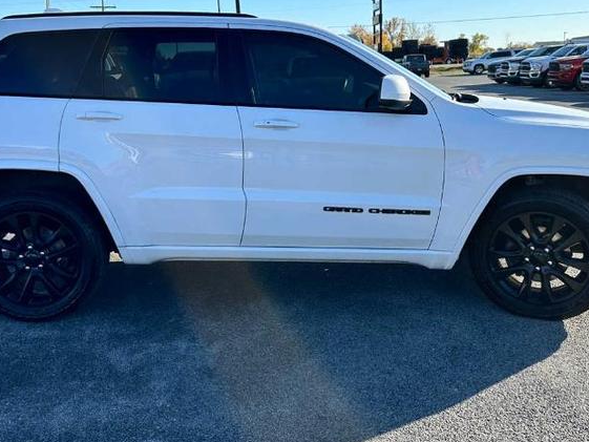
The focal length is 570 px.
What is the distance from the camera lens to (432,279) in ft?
14.8

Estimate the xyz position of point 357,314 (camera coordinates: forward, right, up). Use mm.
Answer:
(3920, 419, -618)

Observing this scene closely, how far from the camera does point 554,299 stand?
379 centimetres

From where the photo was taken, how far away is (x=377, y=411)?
9.57ft

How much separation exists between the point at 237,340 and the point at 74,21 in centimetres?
229

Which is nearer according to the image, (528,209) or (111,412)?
(111,412)

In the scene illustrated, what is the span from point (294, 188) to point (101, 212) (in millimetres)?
1224

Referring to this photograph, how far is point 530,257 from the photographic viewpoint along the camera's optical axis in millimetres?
3740

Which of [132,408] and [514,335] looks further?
[514,335]

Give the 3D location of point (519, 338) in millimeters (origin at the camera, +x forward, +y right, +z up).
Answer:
(3595, 1363, -705)

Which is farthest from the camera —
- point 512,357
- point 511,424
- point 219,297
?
point 219,297

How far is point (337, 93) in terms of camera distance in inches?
138

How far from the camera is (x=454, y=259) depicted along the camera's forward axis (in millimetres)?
3731

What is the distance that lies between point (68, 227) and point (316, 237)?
1589mm

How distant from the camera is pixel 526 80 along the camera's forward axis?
90.6ft

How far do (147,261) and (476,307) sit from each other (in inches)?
88.1

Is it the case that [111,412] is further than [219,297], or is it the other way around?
[219,297]

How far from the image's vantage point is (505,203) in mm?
3682

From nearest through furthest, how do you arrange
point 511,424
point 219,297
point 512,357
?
1. point 511,424
2. point 512,357
3. point 219,297

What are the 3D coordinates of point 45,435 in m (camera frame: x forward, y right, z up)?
(2.70, -1.15, -0.98)

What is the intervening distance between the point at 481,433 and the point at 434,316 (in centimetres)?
118

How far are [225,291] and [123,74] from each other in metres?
1.72

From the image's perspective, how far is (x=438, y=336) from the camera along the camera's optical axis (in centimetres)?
363
